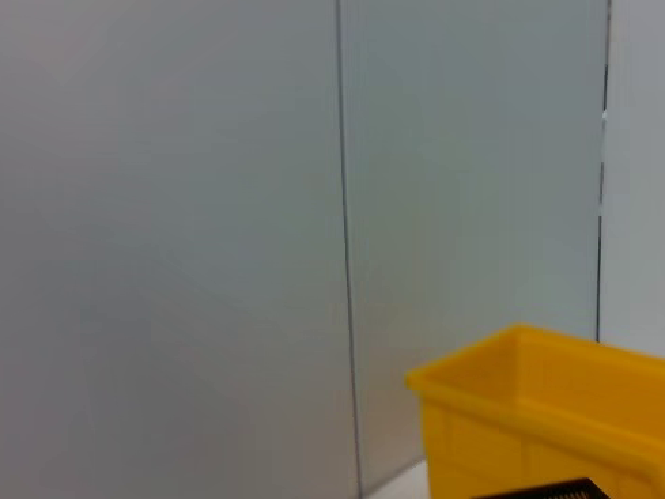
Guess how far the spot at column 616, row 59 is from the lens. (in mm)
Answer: 852 millimeters
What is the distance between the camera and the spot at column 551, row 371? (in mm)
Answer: 646 millimeters
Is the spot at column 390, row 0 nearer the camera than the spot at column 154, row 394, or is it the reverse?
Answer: the spot at column 154, row 394
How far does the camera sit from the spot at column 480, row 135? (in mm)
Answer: 716 millimeters
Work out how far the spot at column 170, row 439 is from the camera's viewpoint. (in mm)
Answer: 517 millimeters
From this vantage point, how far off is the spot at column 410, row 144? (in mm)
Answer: 648 millimeters
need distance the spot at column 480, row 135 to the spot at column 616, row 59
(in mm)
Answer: 231 millimeters
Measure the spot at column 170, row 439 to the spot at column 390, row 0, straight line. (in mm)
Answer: 347 millimeters
